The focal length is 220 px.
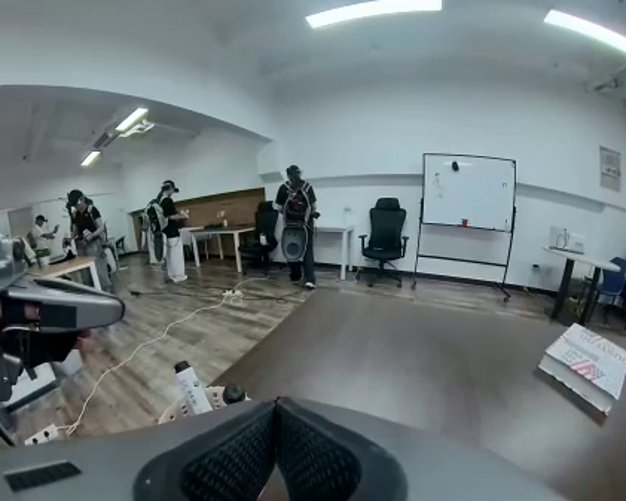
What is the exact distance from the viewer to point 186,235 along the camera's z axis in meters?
4.613

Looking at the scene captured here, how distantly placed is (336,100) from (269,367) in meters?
3.859

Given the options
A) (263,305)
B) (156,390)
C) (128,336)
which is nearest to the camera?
(156,390)

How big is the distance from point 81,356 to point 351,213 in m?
3.788

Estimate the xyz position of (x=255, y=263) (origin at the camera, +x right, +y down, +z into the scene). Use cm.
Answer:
(-108.3, 23.8, 410.7)

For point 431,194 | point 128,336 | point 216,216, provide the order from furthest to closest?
point 216,216, point 431,194, point 128,336

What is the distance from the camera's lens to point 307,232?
2832mm

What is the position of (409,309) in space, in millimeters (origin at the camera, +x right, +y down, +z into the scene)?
(259, 150, 567)

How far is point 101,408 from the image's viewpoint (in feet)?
2.529

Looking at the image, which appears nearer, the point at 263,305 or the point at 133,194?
the point at 263,305

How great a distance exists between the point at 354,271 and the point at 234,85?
3199 millimetres

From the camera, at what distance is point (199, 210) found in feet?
15.246

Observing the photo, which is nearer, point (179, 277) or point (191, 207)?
point (179, 277)

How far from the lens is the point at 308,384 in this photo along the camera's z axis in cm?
30.5

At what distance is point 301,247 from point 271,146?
190.7cm

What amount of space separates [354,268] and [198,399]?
3611mm

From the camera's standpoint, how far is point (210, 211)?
454.7cm

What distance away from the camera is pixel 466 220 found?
9.043ft

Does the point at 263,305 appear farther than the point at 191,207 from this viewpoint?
No

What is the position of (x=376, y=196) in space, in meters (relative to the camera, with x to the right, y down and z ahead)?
(0.951, -0.803, 3.368)

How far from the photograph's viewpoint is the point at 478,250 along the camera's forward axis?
2862 millimetres

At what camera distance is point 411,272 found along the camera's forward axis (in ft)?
10.943

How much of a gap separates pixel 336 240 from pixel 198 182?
3.222m
